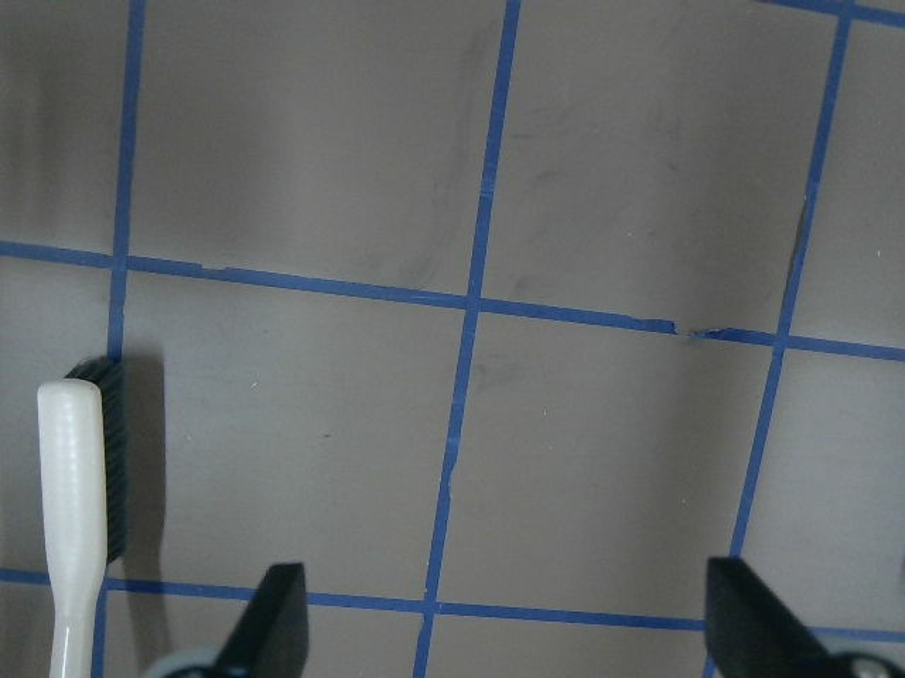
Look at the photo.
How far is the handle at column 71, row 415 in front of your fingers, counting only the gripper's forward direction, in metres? 0.247
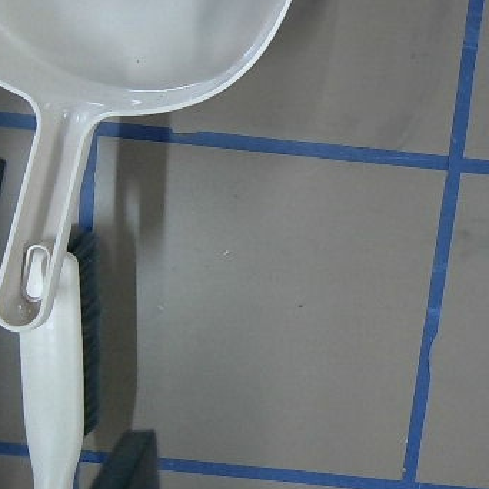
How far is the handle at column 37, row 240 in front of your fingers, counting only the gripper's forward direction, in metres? 0.215
